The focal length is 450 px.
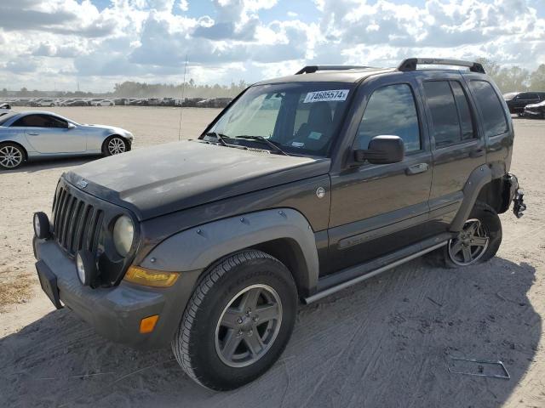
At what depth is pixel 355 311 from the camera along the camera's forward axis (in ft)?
13.0

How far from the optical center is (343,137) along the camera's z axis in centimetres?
332

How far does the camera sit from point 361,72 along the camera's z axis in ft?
12.6

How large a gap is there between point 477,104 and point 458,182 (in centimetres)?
86

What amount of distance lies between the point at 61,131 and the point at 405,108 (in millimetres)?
9761

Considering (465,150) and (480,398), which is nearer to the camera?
(480,398)

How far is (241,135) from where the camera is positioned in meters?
3.95

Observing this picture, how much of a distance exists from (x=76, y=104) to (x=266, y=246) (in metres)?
66.1

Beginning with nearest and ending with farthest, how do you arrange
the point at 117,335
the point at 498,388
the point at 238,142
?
the point at 117,335, the point at 498,388, the point at 238,142

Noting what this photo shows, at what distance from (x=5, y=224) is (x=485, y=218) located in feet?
20.3

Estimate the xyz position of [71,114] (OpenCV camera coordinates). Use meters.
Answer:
(-16.15, -7.24, 36.47)

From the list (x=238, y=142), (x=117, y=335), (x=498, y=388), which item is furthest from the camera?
(x=238, y=142)

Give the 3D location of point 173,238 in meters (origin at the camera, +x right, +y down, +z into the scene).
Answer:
(-0.56, 0.19, 2.54)

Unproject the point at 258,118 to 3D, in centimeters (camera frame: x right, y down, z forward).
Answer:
(-12, -76, 403)

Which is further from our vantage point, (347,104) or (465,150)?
(465,150)

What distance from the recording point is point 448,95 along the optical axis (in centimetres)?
427

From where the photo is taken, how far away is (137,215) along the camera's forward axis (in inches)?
100

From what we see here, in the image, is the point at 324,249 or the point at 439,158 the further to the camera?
the point at 439,158

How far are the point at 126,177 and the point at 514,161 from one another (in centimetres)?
1097

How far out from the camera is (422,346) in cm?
343

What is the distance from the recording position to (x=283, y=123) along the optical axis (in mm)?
3750

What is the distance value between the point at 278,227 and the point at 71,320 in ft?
6.88

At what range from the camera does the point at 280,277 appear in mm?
2953
